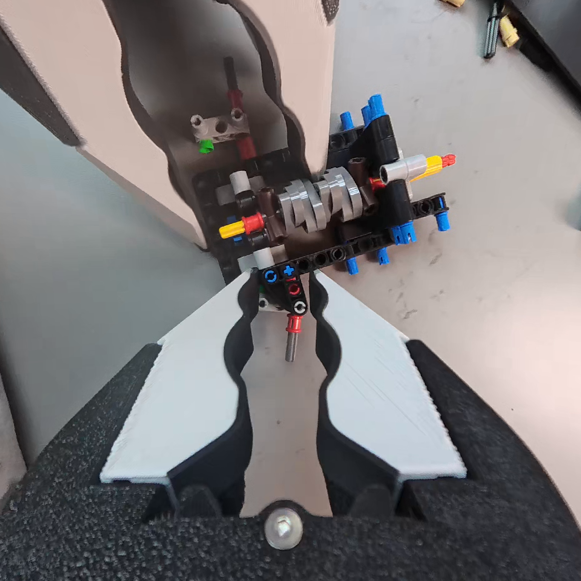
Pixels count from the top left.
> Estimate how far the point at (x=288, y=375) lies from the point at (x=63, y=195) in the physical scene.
Best guess: 13.7 cm.
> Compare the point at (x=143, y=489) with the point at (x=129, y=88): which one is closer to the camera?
The point at (x=143, y=489) is the nearer one.
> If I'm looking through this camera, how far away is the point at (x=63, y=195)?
16.0 cm or so.
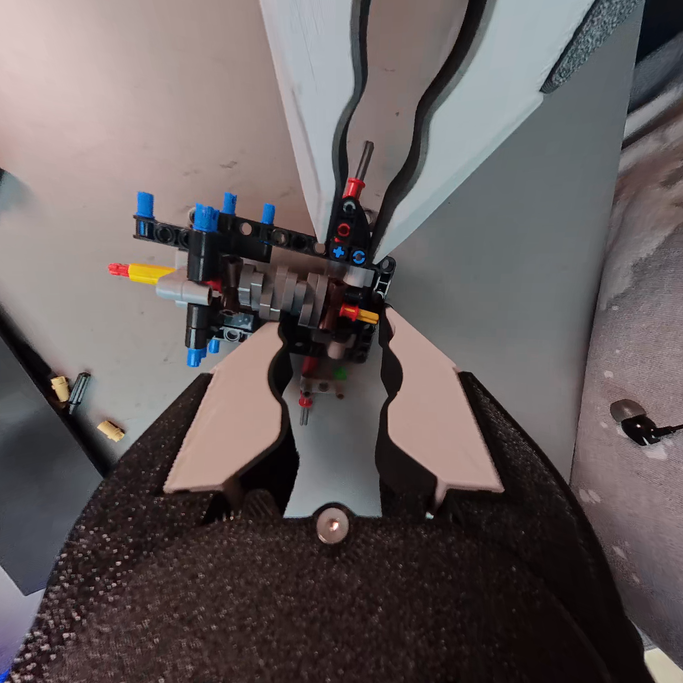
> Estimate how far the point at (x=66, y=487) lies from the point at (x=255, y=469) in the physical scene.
Best guess: 15.0 cm.
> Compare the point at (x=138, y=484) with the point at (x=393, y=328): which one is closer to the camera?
The point at (x=138, y=484) is the nearer one.
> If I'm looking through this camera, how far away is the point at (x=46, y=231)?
13.6 cm or so.
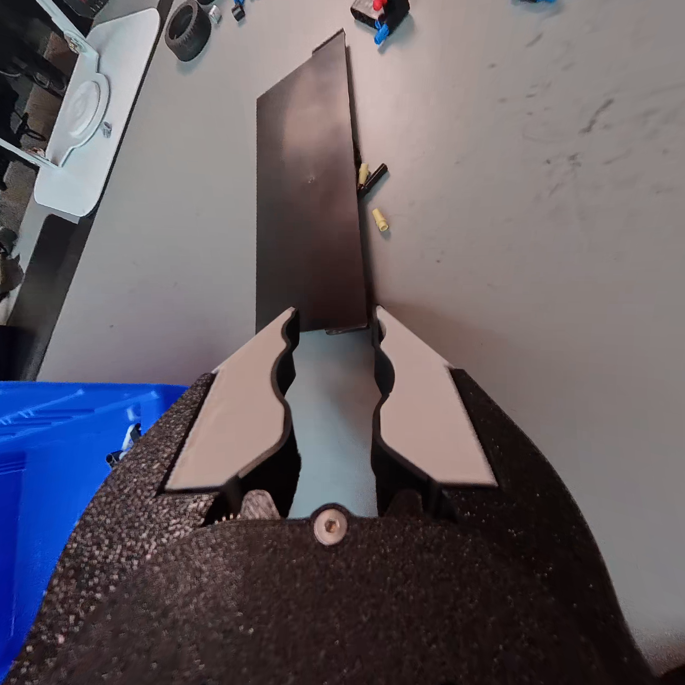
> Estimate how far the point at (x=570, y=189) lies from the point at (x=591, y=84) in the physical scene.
Best guess: 4.9 cm.
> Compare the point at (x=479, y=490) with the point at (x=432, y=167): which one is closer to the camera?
The point at (x=479, y=490) is the nearer one.
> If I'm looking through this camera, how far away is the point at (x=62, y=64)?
172.4 cm or so.
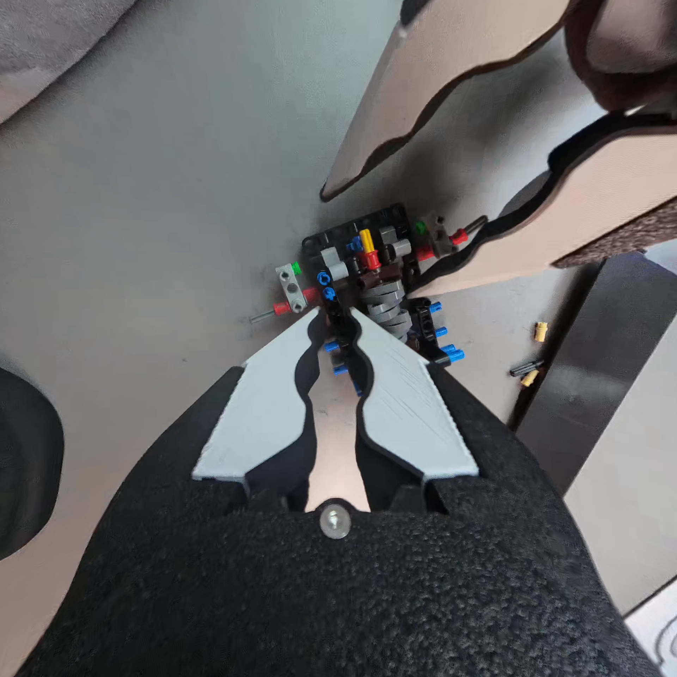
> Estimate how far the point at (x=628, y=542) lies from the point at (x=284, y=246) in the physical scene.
Best guess: 37.6 cm.
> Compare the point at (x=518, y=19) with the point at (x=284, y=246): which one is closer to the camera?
The point at (x=518, y=19) is the nearer one.
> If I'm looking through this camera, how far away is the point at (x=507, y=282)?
17.4 cm or so.
